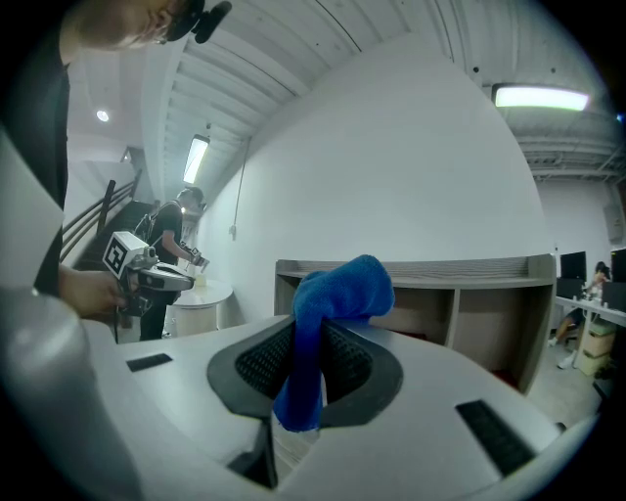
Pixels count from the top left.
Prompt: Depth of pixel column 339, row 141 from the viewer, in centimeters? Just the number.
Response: 67

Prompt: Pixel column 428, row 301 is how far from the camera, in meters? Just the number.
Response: 0.36

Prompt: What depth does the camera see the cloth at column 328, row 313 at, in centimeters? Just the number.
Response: 10

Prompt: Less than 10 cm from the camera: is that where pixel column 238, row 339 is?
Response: Yes.

